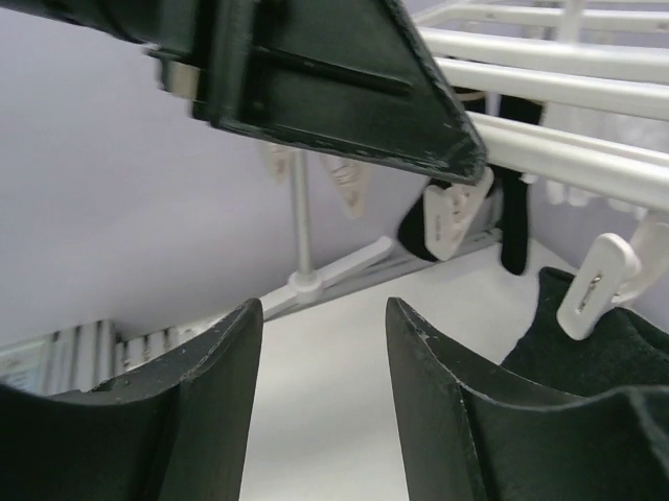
Q1. Which is closest to the camera between the white clip at (594, 290) and point (244, 39)?
A1. point (244, 39)

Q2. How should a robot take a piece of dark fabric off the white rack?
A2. Open its clip first, then lift it gently.

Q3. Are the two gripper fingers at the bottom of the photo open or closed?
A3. Open

Q4. How far does point (307, 144) lie from the point of view of this shot? Roughly is fine.
A4. about 126 millimetres

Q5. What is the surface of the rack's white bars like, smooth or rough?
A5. Smooth

